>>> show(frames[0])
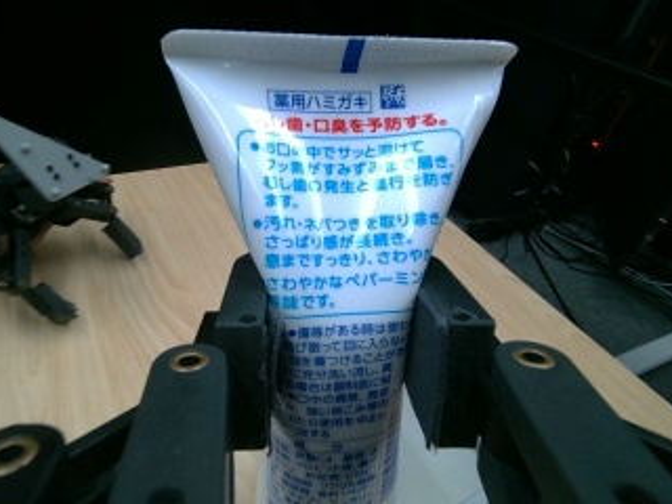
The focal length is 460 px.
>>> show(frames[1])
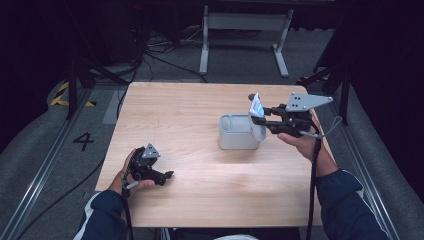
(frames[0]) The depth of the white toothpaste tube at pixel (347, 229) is 80 mm.
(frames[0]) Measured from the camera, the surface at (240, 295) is 80 mm away.
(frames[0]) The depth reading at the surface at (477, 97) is 82 mm.
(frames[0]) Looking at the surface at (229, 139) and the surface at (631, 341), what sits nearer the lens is the surface at (229, 139).
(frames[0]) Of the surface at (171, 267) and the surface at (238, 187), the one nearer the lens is the surface at (238, 187).
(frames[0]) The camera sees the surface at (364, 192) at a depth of 80 mm.
